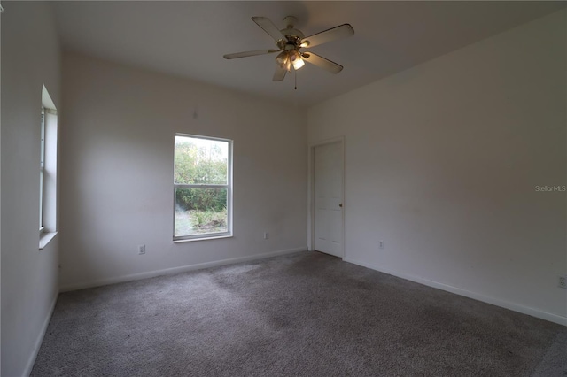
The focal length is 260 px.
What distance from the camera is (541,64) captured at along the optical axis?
94.5 inches

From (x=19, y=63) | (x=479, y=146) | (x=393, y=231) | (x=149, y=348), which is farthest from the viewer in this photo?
(x=393, y=231)

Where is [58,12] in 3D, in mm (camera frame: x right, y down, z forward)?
(-2004, -1563, 2320)

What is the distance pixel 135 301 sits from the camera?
2.67 metres

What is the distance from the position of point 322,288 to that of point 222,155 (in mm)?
2443

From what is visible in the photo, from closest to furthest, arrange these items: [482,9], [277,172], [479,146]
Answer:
[482,9] < [479,146] < [277,172]

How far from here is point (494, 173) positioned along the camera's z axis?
2.66 meters

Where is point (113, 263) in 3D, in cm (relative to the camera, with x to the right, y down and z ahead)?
(-206, 91, 317)

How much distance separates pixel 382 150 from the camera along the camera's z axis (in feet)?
12.2

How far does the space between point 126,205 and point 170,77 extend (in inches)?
71.6

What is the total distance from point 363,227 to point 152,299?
291cm

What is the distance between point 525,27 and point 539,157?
1.24 meters

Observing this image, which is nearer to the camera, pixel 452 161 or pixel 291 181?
pixel 452 161

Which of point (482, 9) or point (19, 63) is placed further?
point (482, 9)

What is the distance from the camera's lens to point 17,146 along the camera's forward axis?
55.5 inches

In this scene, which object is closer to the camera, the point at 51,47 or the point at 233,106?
the point at 51,47

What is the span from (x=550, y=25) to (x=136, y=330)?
4.45 meters

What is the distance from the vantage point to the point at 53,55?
2.39 meters

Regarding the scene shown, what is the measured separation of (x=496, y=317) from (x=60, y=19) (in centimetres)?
485

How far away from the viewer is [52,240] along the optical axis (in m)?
2.44

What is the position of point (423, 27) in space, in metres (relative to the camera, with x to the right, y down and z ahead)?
(1.35, -1.54, 2.51)

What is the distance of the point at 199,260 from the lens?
3.79 m

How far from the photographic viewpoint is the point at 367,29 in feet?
8.34
